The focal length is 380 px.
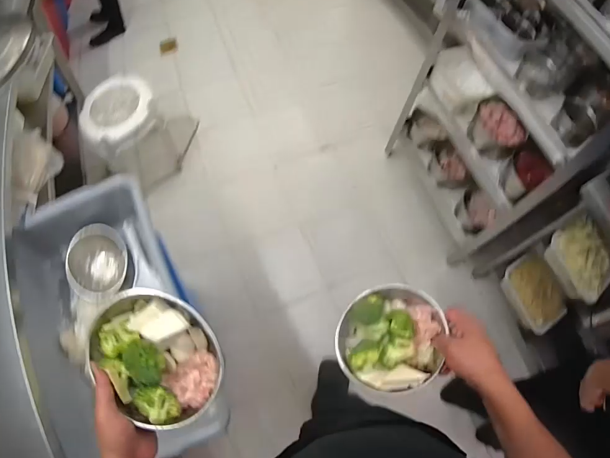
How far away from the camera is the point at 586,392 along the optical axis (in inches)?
21.48

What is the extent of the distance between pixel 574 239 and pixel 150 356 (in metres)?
1.152

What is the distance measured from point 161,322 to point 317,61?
185.4cm

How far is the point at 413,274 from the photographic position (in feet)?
5.000

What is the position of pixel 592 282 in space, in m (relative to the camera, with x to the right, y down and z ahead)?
(0.866, 0.198, 0.915)

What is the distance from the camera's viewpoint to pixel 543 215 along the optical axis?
1.939 m

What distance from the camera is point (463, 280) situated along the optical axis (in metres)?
1.534

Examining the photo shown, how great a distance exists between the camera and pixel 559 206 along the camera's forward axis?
189.2 cm

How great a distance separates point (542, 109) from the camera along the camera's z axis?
2.720 ft

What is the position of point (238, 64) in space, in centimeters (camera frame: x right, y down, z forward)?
(-36.5, -85.6, 186.2)

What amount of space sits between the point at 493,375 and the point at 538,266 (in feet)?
3.666

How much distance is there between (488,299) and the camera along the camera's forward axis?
148.8 centimetres

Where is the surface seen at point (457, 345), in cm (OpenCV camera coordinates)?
(20.6, 16.6, 48.1)

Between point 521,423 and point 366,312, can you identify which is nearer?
point 521,423

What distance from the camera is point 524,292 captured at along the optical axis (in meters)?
1.294

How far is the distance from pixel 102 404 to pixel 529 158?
1.223 meters

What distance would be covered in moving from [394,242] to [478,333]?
1076 mm

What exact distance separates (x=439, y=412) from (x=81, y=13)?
2742 mm

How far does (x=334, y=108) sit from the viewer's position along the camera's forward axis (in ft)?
5.884
